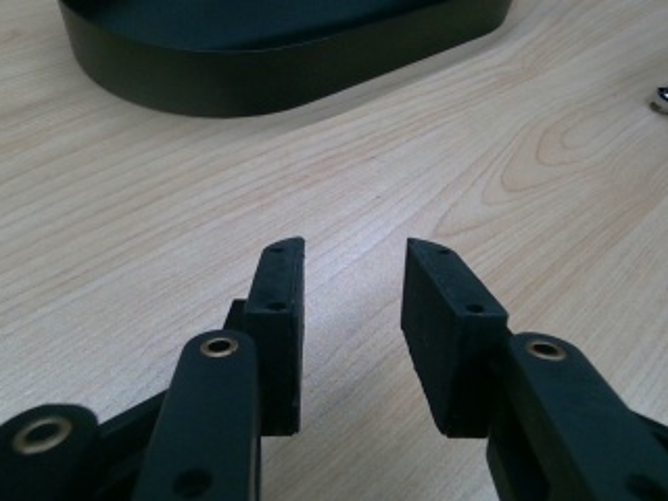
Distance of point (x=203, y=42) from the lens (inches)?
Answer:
9.3
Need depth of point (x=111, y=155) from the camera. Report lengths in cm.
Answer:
17.7
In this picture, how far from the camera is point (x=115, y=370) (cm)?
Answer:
12.5
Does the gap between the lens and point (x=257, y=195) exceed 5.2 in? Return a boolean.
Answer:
true
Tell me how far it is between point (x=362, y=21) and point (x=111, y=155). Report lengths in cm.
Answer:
17.7
